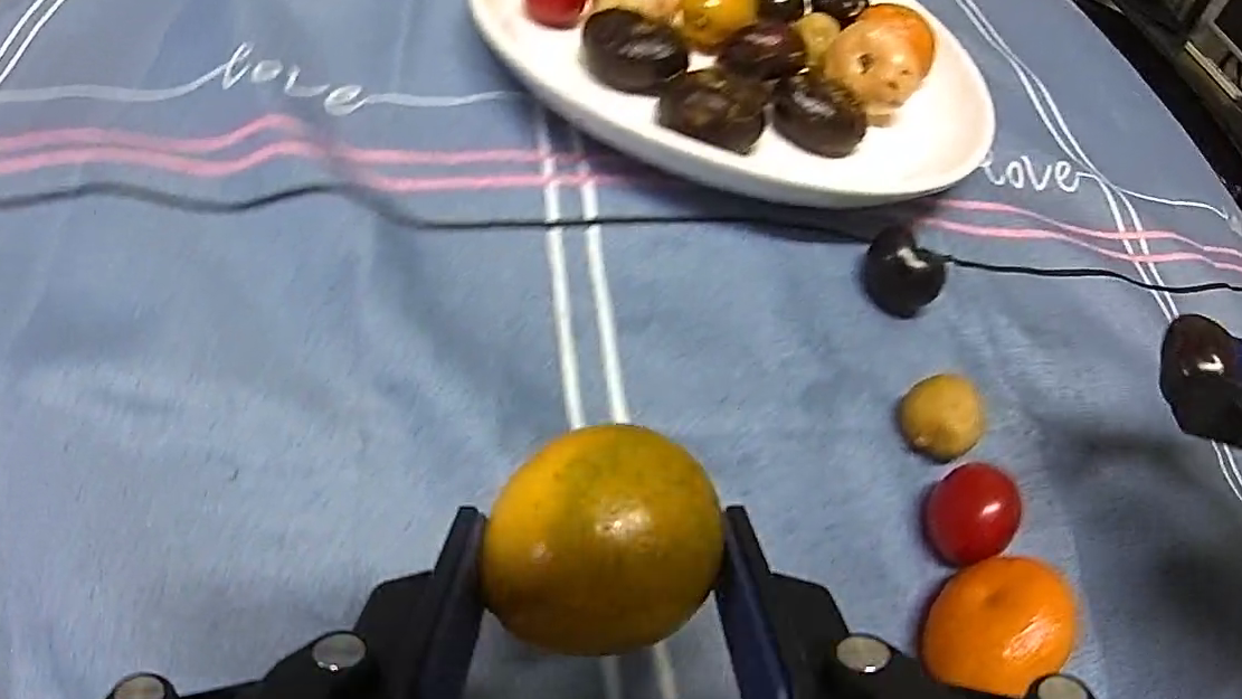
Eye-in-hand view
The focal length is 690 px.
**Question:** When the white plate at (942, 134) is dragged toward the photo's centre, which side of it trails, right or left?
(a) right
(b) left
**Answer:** a

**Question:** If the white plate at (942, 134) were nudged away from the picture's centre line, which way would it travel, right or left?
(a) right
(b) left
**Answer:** a

